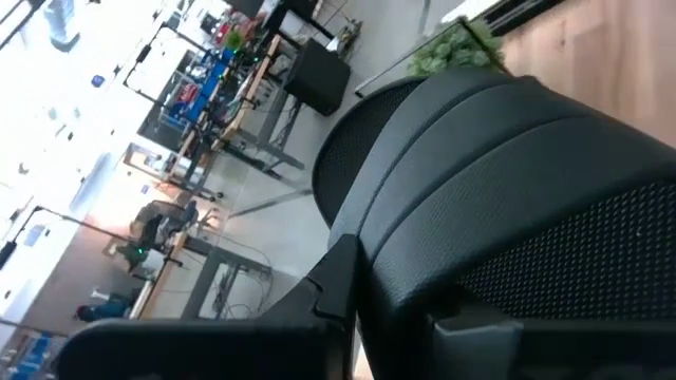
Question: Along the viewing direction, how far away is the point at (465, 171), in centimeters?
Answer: Approx. 8.3 cm.

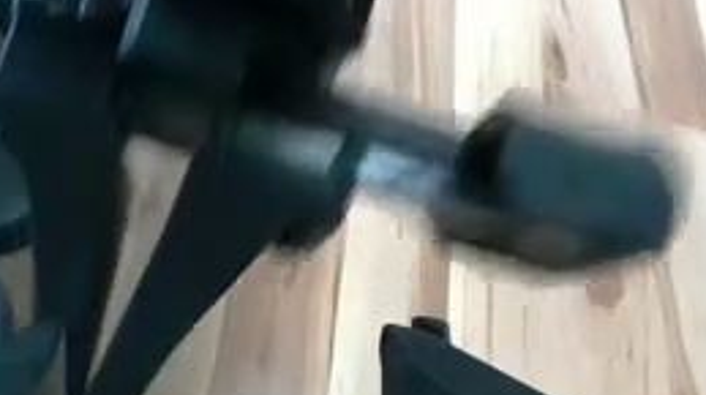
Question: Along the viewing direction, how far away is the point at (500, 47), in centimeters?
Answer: Approx. 48.8 cm.

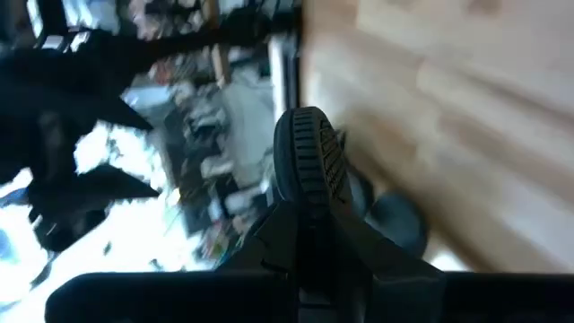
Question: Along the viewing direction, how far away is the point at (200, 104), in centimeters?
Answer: Approx. 474.3 cm.

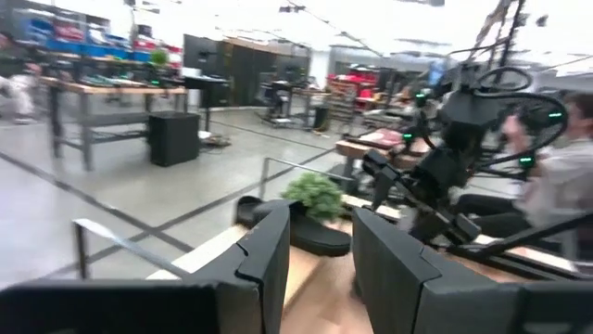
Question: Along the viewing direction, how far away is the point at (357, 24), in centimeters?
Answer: Approx. 496.7 cm.

